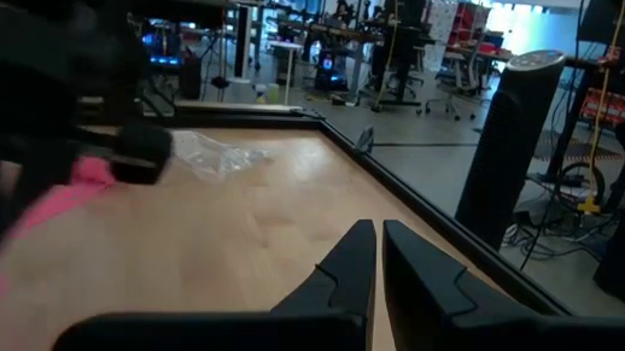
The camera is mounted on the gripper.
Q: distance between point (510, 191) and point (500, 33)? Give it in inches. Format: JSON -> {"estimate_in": 175.0}
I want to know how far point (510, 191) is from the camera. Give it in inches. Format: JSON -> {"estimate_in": 39.4}
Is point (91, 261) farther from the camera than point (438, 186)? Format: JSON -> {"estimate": false}
